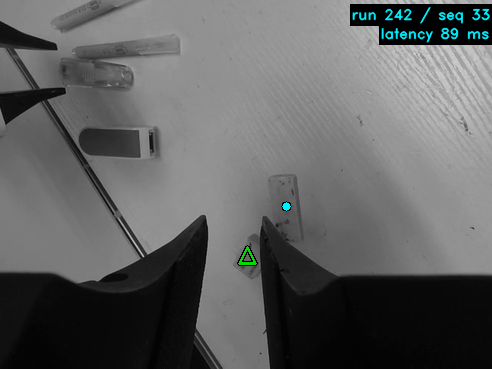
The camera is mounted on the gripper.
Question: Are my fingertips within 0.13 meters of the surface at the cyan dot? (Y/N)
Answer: Y.

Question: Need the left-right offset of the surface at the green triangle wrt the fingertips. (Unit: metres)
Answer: Right: 0.007 meters.

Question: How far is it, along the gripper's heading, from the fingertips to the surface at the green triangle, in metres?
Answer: Approx. 0.036 meters.

